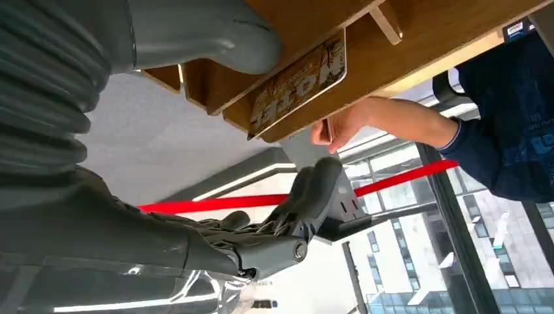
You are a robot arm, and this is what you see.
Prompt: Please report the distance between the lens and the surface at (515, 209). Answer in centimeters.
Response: 281.3 centimeters.

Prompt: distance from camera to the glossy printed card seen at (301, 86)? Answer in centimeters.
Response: 11.2 centimeters.

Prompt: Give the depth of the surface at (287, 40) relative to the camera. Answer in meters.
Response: 0.123 meters.

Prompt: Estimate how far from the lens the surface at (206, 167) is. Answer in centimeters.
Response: 339.8 centimeters.

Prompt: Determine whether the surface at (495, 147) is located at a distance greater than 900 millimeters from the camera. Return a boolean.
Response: False

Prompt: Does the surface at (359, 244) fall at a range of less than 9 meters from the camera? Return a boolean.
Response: True

